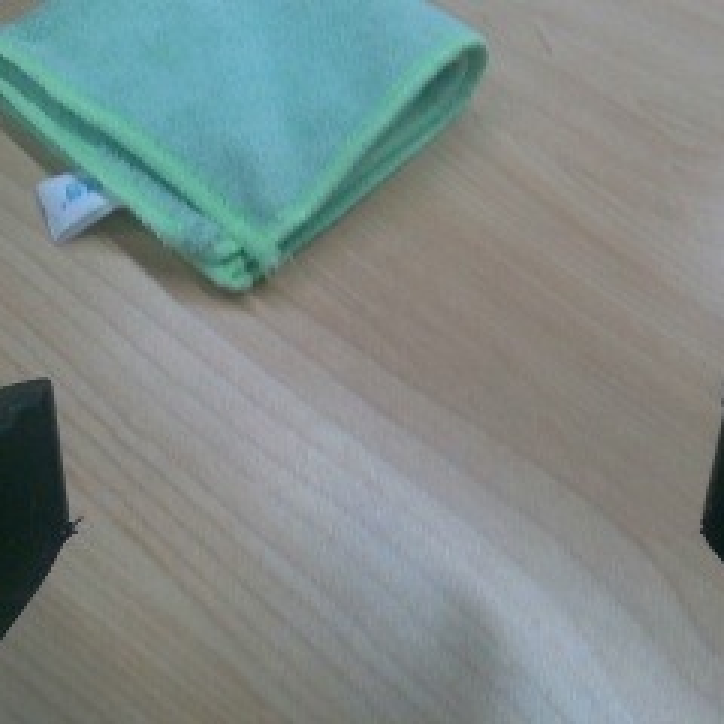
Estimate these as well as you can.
The width across the white tag works out to 1.9 centimeters.
The white tag appears at a camera distance of 19.2 centimeters.
The photo places the towel at a depth of 19.4 centimeters.
